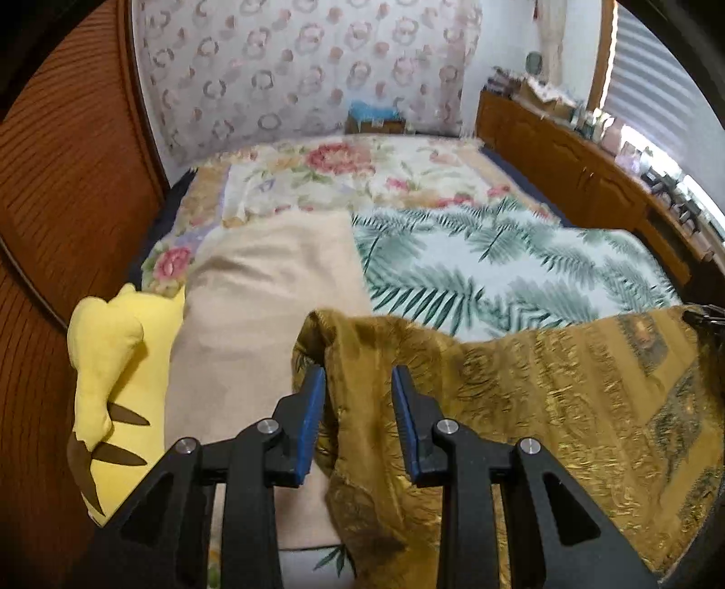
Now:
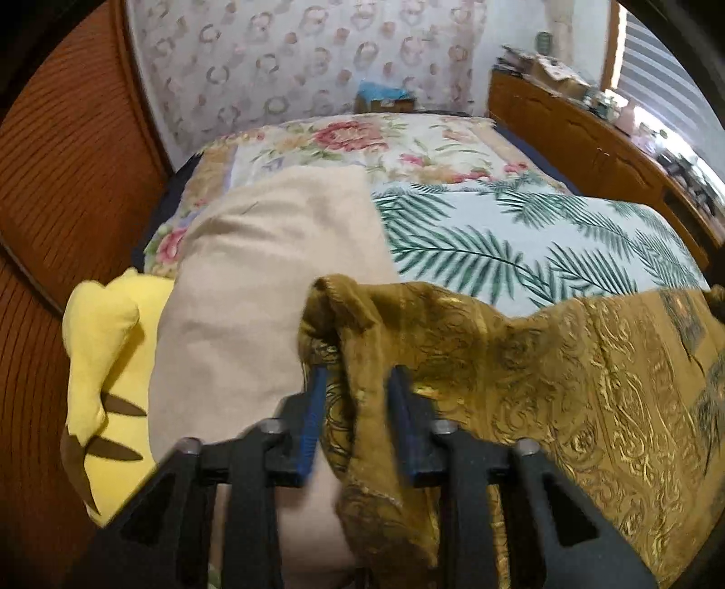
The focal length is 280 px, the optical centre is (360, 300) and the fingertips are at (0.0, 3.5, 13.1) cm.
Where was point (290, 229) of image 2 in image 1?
[285, 271]
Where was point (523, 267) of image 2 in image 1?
[484, 302]
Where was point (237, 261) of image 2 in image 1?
[240, 296]
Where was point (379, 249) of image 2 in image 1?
[359, 291]
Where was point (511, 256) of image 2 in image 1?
[474, 292]
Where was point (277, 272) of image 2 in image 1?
[275, 307]
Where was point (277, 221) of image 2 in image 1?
[273, 263]
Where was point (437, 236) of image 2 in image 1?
[409, 275]
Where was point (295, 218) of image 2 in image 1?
[288, 262]
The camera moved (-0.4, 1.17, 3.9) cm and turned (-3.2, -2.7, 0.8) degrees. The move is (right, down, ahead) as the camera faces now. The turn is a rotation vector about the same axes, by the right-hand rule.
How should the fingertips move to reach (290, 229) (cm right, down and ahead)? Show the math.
Same point in image 1: (285, 271)
Lens distortion: too large to triangulate
Depth ≈ 16.5 cm
Right of the camera ≈ -4.3 cm
Down from the camera ≈ -4.4 cm
From the fingertips = (right, down, depth) - fingertips = (-4.3, -4.4, 16.5) - (0.0, 3.5, 13.1) = (-4.3, -7.9, 3.4) cm
If I closed now, would that point be between the fingertips? no
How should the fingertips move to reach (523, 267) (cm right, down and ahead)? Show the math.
Same point in image 1: (484, 302)
Lens distortion: too large to triangulate
Depth ≈ 18.6 cm
Right of the camera ≈ 12.4 cm
Down from the camera ≈ -2.5 cm
From the fingertips = (right, down, depth) - fingertips = (12.4, -2.5, 18.6) - (0.0, 3.5, 13.1) = (12.4, -6.0, 5.5) cm
If I closed now, would that point be between the fingertips? no
